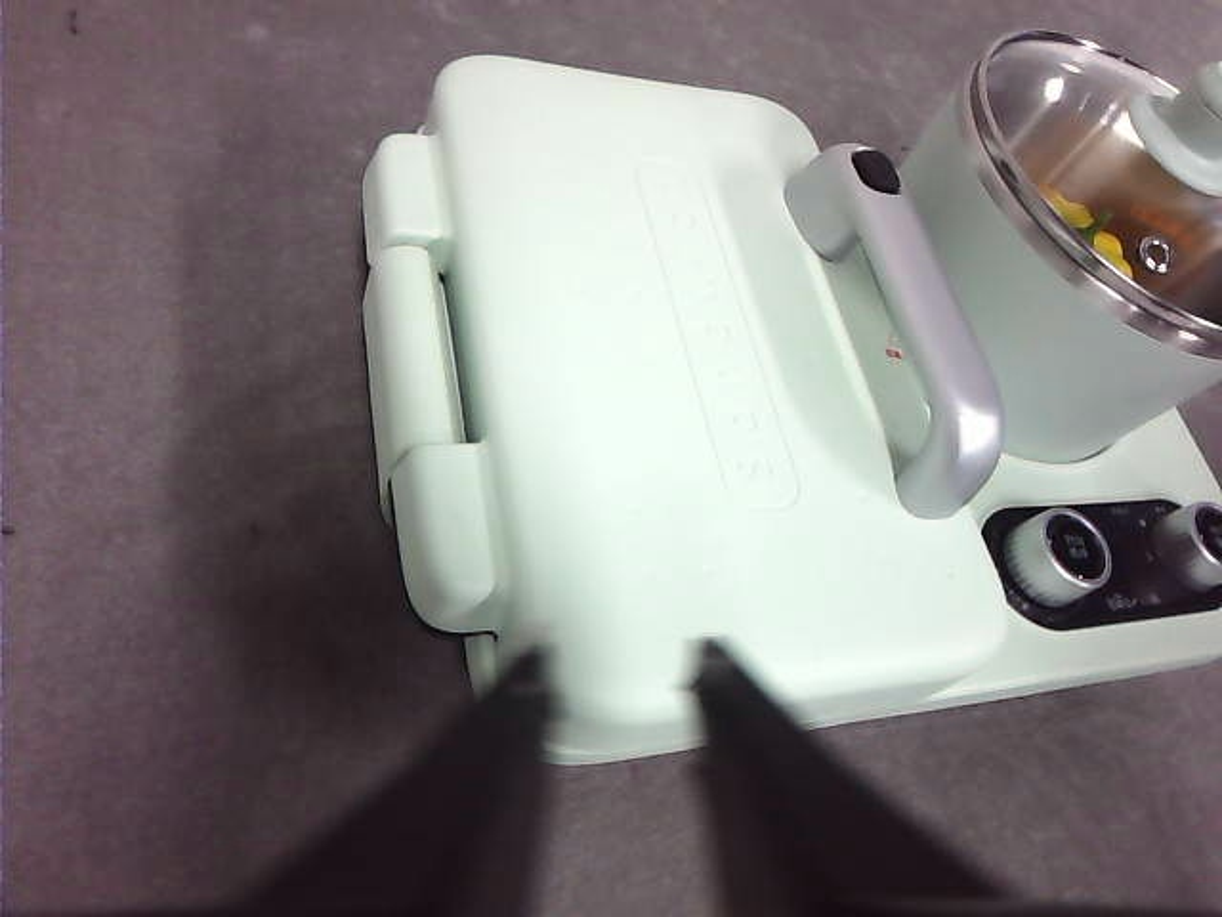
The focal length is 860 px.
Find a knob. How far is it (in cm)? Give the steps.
Pixel: (1058, 558)
Opposite edges: (1033, 516), (1081, 596)
Apparent size = sqrt((1081 - 1033)^2 + (596 - 516)^2) = 93 px
Real size: about 3.3 cm
Distance = focal length * real size / apparent size = 860 * 3.3 / 93 = 30.5 cm
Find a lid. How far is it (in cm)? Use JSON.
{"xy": [1104, 153], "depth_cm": 38.4}
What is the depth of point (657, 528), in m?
0.25
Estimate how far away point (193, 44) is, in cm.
40.2
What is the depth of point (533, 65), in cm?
33.6
